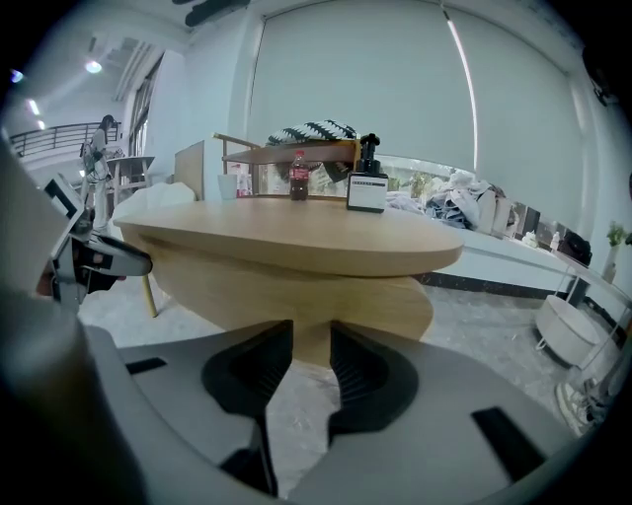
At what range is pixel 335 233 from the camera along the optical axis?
4.56 inches

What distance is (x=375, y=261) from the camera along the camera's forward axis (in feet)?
0.310

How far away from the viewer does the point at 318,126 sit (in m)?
0.448

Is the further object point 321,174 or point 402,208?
point 321,174

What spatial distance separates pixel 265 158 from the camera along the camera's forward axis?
0.687 m

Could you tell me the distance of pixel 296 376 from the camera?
0.364 meters

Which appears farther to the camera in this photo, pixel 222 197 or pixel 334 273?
pixel 222 197

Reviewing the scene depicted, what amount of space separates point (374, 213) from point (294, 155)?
0.597 meters

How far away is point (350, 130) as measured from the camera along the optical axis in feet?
1.491

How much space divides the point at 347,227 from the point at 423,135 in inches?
43.07

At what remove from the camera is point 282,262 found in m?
0.102

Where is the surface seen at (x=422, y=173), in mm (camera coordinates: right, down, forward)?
(768, -549, 851)

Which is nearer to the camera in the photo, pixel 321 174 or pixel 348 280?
pixel 348 280

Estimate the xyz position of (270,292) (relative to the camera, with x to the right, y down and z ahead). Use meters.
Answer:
(-0.032, 0.031, 0.107)

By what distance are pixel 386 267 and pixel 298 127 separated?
1.966ft

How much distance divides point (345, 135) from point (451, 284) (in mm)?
1041

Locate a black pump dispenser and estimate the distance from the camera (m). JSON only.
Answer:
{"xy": [366, 187], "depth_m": 0.232}

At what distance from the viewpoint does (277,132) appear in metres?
0.498
